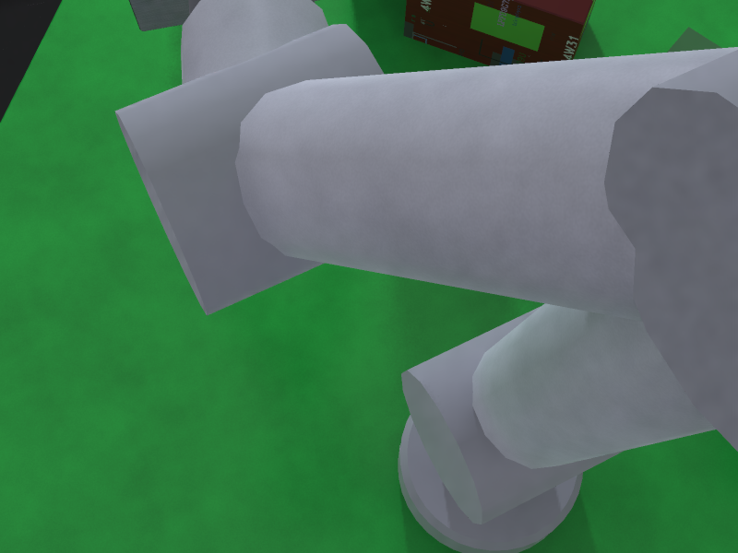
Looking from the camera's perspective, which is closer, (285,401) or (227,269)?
(227,269)

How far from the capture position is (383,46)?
2.441 ft

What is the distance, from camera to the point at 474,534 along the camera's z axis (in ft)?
1.885

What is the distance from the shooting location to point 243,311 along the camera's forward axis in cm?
66.1

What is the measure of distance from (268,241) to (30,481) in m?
0.342

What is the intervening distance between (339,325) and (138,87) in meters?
0.230

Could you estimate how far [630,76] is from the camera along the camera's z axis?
0.223 meters

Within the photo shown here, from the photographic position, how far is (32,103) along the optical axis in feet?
2.359

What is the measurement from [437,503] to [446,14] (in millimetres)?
335

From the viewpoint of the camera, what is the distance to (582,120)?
0.223m

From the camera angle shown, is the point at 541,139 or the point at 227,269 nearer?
the point at 541,139

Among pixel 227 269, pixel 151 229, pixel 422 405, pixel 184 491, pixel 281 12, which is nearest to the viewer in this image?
pixel 227 269

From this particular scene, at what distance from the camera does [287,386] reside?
2.107ft

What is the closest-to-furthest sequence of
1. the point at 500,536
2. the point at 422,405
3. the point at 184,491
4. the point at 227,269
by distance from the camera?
the point at 227,269 → the point at 422,405 → the point at 500,536 → the point at 184,491

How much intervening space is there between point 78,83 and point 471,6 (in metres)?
0.281

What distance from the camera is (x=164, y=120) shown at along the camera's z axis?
348 mm

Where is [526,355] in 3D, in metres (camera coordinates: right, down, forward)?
(0.056, 0.028, 0.367)

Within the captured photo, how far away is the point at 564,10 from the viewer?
66.4 centimetres

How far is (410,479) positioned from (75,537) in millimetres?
201

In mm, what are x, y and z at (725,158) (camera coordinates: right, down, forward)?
(58, -19, 167)

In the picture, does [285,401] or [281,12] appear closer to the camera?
[281,12]

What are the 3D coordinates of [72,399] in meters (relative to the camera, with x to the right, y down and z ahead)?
(-0.184, 0.076, 0.636)

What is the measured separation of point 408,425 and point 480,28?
284 mm
